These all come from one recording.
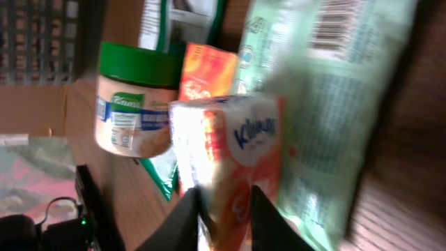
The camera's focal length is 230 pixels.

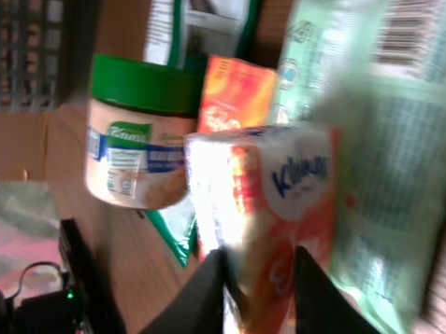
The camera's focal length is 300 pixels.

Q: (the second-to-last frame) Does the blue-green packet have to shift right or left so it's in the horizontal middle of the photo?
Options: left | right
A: left
